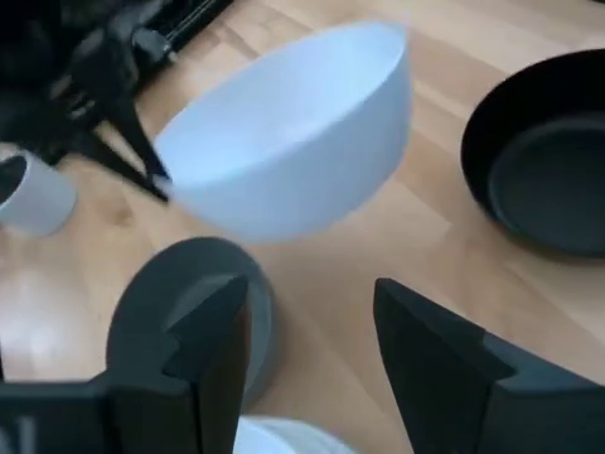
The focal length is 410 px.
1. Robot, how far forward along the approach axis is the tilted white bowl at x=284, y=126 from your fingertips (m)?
0.199 m ahead.
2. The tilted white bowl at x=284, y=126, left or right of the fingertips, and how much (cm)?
Estimate: 1.1 cm left.
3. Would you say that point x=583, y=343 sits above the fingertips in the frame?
No.
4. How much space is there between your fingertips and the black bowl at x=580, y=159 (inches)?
I estimate 12.2 in.
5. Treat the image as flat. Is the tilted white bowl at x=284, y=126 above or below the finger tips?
In the image, the tilted white bowl at x=284, y=126 is above the finger tips.
